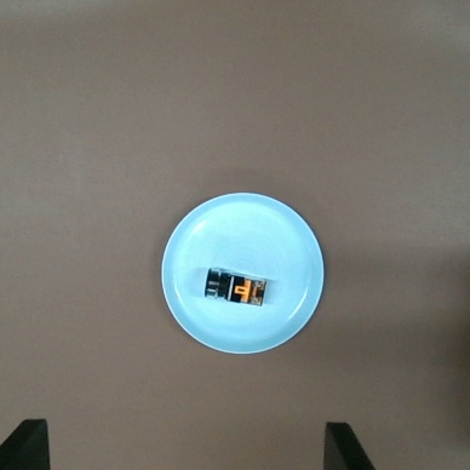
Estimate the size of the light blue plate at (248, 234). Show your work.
Actual span ~ 18.5 cm
Edges: (242, 193), (242, 353)
Apparent span = 353 - 193 = 160 px
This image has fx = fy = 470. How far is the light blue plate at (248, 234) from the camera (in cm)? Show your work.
Depth = focal length * actual span / apparent span = 470 * 18.5 / 160 = 54.3 cm
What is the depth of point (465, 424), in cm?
56.9
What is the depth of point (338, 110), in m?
0.538
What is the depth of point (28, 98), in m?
0.544
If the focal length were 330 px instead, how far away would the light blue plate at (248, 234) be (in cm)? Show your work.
Depth = focal length * actual span / apparent span = 330 * 18.5 / 160 = 38.2 cm
